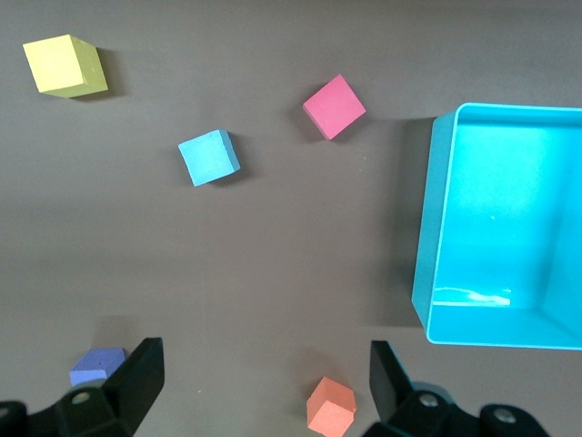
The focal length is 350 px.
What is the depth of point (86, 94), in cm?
50.8
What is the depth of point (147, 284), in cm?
57.9
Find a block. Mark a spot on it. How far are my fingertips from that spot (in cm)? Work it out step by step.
Where the fingertips would meet: at (270, 348), depth ≈ 16.4 cm
Block: at (65, 64), depth ≈ 45.0 cm
Ahead = object depth - fingertip depth = 45.0 - 16.4 = 28.6 cm
Right of the fingertips ≈ -28.3 cm
Down from the fingertips ≈ -26.1 cm
Total distance = sqrt(ahead^2 + right^2 + down^2) = sqrt(28.6^2 + (-28.3)^2 + (-26.1)^2) = 48.0 cm
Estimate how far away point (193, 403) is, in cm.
62.9
